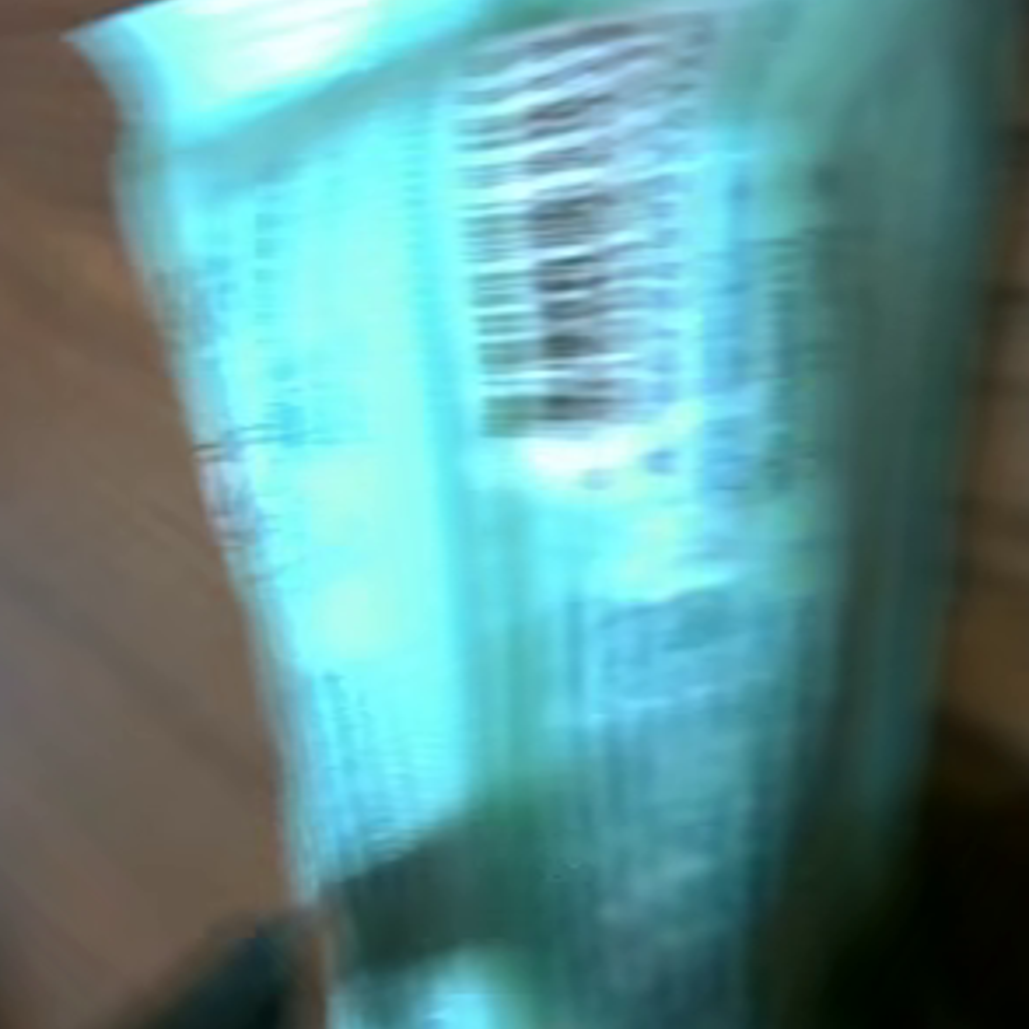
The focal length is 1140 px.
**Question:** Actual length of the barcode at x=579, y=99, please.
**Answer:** 0.025 metres, roughly.

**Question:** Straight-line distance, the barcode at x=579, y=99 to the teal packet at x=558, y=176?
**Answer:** 0.005 metres

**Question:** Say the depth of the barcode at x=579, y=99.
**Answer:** Maybe 0.068 metres.

